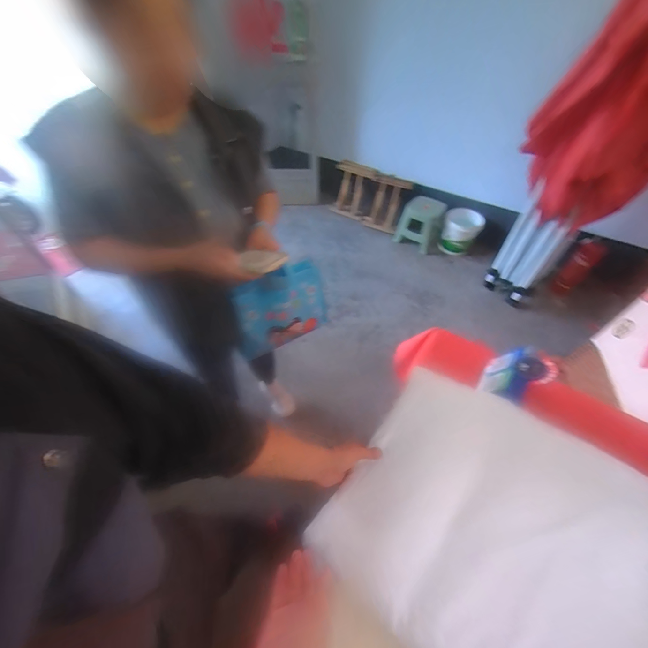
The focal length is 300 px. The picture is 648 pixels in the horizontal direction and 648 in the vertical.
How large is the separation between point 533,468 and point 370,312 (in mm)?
1576

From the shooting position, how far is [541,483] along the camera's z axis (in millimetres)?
584

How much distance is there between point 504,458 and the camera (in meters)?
0.627

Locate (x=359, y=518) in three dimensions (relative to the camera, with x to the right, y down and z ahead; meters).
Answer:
(0.070, 0.377, 0.590)

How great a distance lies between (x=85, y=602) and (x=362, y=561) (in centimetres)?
48.1

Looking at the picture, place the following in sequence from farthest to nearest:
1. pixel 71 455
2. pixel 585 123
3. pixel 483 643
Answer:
pixel 585 123 > pixel 483 643 > pixel 71 455

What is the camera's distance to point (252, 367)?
1.708 metres

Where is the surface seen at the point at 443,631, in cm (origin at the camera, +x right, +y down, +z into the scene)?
(17.7, 45.7, 45.2)

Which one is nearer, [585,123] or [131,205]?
[131,205]

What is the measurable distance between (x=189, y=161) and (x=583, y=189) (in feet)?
5.915

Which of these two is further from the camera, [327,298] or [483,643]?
[327,298]

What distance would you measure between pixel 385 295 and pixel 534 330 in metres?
1.035

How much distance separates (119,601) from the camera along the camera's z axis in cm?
20.8

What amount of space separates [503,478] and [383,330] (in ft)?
4.695

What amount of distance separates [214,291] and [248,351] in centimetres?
23.1

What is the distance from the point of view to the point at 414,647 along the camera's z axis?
1.457ft

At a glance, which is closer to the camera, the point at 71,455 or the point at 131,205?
the point at 71,455

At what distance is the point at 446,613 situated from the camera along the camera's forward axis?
46.5 centimetres

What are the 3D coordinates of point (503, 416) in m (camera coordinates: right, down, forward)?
(0.409, 0.211, 0.693)

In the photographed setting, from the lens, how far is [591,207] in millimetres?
1534

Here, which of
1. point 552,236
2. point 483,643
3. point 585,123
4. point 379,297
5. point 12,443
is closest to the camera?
point 12,443

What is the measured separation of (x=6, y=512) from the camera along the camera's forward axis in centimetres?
15.3

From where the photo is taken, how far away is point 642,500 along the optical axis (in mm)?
558
